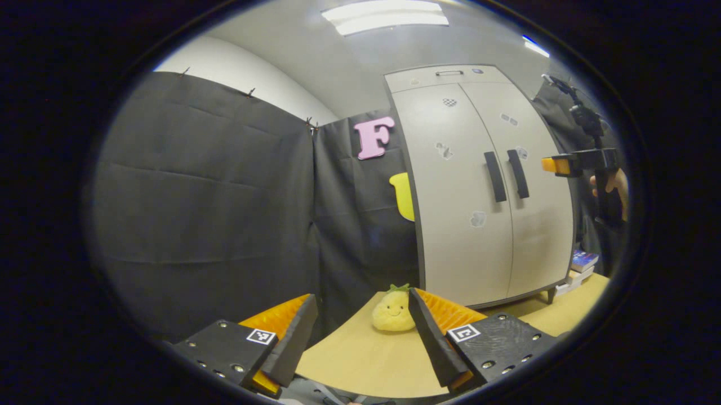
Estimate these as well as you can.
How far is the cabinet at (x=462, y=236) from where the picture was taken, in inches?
Around 16.8 in.
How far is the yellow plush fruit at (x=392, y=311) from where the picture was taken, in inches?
Around 21.2 in.
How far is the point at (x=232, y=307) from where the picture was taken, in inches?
Around 20.5 in.
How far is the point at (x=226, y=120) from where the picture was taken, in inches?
Around 25.2 in.
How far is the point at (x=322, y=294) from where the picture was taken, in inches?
Around 43.8 in.
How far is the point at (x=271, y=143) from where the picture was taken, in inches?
Around 36.5 in.
